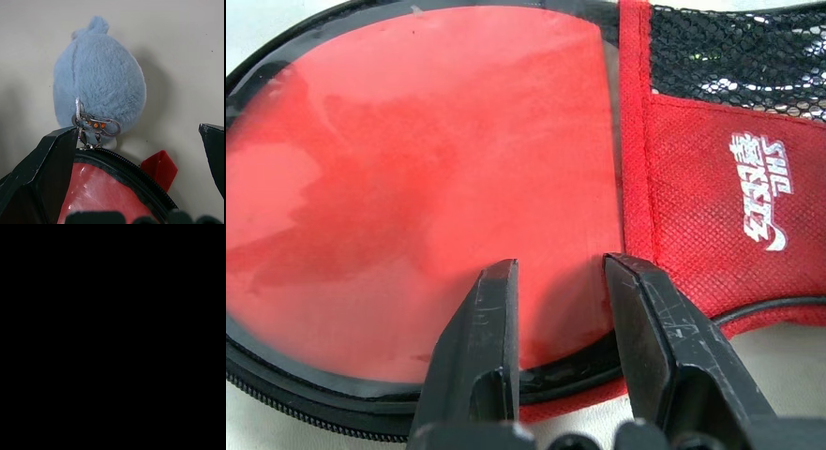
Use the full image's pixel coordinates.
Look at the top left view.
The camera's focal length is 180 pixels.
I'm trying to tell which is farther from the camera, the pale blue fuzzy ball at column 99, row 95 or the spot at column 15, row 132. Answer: the spot at column 15, row 132
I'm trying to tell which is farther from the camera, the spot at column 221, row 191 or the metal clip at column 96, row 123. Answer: the metal clip at column 96, row 123
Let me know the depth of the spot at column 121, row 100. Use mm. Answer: 118 millimeters
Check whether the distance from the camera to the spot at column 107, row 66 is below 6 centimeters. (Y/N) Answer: N
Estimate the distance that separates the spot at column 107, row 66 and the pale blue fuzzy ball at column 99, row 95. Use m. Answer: 0.020 meters
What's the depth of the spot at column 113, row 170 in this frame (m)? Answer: 0.125 meters
